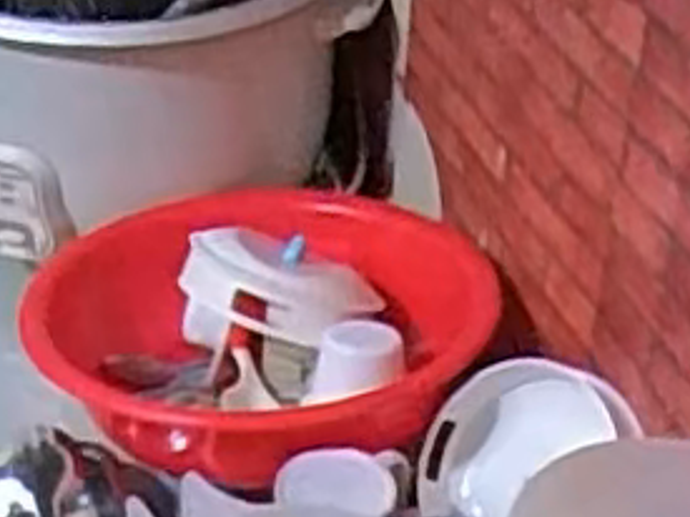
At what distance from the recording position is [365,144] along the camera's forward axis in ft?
4.711

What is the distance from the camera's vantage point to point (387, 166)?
1.435 m

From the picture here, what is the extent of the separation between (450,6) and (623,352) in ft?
1.176

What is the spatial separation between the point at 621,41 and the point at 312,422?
32.7 cm

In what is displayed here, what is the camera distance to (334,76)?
52.52 inches

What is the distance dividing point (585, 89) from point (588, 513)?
31.6cm

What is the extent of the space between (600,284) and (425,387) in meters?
0.143

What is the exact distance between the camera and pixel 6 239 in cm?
122.0

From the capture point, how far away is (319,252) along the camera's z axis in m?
1.194

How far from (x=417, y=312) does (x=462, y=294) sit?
0.149 feet

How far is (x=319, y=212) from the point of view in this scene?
4.024 feet

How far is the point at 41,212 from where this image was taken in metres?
1.156

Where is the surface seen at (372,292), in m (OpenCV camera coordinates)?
(0.022, 0.027, 1.148)

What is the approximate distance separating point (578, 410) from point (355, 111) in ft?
1.608

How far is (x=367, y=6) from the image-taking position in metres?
1.282

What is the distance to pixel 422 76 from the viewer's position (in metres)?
1.285

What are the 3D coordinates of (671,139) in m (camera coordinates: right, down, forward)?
(0.202, -0.074, 0.880)

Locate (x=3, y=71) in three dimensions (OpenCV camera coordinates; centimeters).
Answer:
(-26.1, -14.3, 109.7)
